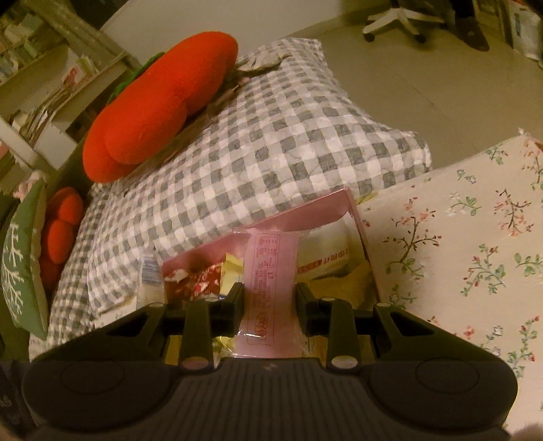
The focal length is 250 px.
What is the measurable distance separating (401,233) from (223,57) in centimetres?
35.9

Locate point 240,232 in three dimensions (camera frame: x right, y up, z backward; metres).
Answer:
(-0.030, -0.002, -0.261)

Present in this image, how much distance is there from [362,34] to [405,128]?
3.509 feet

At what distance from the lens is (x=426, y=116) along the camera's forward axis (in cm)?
68.1

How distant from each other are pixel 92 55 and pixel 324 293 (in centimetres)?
222.8

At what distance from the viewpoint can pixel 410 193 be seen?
232 millimetres

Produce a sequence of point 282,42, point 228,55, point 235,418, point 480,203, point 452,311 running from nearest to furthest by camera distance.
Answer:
point 235,418
point 452,311
point 480,203
point 228,55
point 282,42

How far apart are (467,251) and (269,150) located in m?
0.230

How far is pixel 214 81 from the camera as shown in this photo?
1.083 feet

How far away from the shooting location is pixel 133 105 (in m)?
0.295

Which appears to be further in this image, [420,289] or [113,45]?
[113,45]

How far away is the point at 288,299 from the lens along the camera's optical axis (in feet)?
0.436

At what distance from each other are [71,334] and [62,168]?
54.5cm

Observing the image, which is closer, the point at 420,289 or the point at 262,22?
the point at 420,289

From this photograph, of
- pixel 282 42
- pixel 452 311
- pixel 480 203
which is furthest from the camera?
pixel 282 42

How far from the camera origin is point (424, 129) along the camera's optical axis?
66.3 cm

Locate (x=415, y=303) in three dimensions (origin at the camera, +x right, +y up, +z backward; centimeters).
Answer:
(12.4, -6.2, -18.2)

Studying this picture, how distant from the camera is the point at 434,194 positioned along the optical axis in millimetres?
217

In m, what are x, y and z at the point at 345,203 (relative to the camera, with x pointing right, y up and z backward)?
(0.074, 0.026, -0.235)

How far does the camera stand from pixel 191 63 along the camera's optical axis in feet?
0.975

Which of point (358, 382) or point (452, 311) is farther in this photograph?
point (452, 311)

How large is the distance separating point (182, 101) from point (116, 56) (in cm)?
184.0

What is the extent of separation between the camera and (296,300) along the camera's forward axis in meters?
0.131
